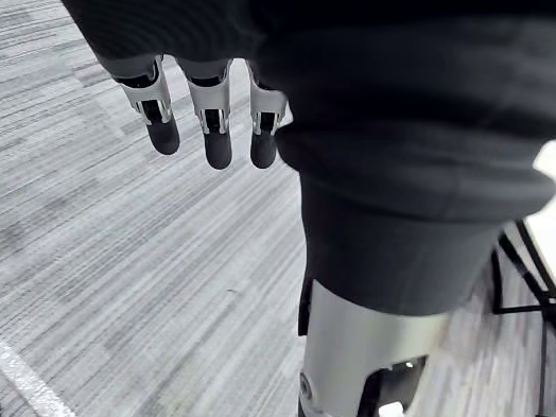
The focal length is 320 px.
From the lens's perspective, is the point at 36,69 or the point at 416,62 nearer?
the point at 416,62

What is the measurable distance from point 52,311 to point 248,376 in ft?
1.23

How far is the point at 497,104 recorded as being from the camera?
46 millimetres

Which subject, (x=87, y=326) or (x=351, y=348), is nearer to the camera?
(x=351, y=348)

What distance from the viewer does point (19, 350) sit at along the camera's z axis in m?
0.48

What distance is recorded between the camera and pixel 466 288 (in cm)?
6.6

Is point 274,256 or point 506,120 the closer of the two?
point 506,120

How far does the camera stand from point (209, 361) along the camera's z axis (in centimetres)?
61.4

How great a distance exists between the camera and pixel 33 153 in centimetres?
57.1

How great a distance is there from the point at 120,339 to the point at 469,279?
24.06 inches

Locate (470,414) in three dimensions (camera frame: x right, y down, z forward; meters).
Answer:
(0.640, 0.685, 1.074)

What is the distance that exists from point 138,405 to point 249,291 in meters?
0.28

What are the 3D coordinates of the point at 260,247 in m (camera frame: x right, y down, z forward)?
(-0.043, 0.095, 0.764)

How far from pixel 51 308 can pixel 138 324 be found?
13.6cm

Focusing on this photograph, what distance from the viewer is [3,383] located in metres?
0.46

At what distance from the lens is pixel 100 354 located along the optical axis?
1.733 ft

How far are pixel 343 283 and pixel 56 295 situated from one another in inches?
23.75

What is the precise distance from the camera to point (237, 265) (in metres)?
0.71

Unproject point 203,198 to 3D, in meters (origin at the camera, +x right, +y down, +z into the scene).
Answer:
(-0.169, -0.021, 0.716)

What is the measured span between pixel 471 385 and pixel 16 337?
4.314 feet

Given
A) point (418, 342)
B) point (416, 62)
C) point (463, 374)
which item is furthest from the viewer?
point (463, 374)

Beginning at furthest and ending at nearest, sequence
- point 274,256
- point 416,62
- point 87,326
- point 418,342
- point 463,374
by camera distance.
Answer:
1. point 463,374
2. point 274,256
3. point 87,326
4. point 418,342
5. point 416,62

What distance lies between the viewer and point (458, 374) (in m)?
1.10
